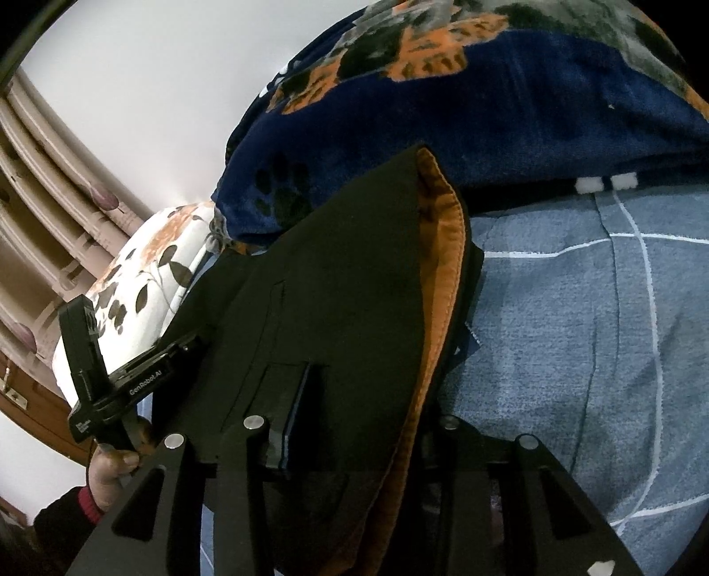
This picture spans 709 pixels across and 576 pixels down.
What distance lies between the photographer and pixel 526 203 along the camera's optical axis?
130 mm

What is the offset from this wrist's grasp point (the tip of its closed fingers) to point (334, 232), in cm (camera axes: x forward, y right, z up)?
(0.8, -1.0, 7.2)

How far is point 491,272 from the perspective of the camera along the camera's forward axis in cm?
12.3

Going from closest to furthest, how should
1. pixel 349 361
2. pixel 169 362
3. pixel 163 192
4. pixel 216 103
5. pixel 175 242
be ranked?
pixel 349 361 < pixel 169 362 < pixel 216 103 < pixel 175 242 < pixel 163 192

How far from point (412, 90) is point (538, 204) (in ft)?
0.31

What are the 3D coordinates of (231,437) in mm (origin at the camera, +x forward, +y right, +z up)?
(71, -38, -42)

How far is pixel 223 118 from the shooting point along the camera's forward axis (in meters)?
0.40

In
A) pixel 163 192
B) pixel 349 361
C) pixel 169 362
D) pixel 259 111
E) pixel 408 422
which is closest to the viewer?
pixel 408 422

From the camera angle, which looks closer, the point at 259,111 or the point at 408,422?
the point at 408,422

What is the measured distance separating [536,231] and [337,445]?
0.455 feet

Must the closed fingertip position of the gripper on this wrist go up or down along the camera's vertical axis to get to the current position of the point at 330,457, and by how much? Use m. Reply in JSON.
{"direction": "down", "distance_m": 0.019}

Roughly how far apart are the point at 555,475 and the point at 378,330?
84 millimetres

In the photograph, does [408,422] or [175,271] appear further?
[175,271]

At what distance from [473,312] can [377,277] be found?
1.91 inches

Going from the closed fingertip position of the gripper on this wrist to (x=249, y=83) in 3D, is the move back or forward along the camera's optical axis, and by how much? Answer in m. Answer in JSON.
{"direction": "forward", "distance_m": 0.201}

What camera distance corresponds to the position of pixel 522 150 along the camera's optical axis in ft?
0.33

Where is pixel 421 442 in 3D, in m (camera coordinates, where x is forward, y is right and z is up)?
(0.075, 0.021, -0.044)

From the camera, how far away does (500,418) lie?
0.09m

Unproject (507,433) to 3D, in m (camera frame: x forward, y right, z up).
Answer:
(0.082, 0.058, -0.050)

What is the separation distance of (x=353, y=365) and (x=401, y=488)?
0.168ft

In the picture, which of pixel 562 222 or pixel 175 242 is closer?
pixel 562 222

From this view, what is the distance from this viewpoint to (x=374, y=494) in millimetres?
70

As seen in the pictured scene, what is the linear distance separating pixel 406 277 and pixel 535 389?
2.73 inches

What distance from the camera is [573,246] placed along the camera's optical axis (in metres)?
0.10

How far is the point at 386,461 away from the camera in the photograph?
0.08 metres

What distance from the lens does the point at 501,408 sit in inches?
3.49

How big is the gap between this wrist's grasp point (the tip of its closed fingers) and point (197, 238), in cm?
49.8
